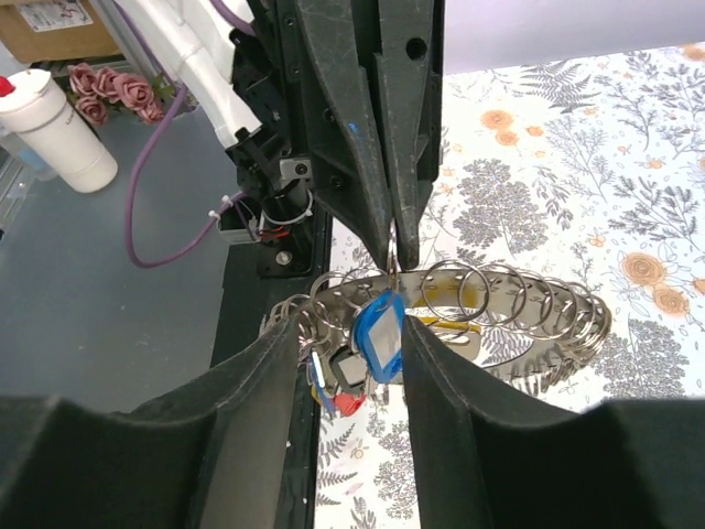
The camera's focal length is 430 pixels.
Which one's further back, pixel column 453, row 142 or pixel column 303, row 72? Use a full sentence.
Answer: In terms of distance to the camera, between pixel column 453, row 142 and pixel column 303, row 72 the larger belongs to pixel column 453, row 142.
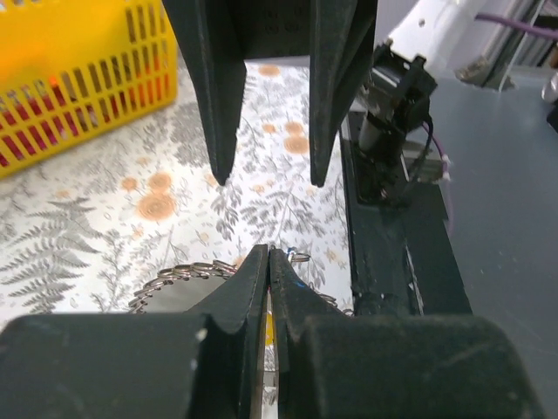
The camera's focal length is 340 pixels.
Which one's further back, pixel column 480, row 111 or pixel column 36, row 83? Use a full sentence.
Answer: In terms of distance to the camera, between pixel column 480, row 111 and pixel column 36, row 83 the larger belongs to pixel column 480, row 111.
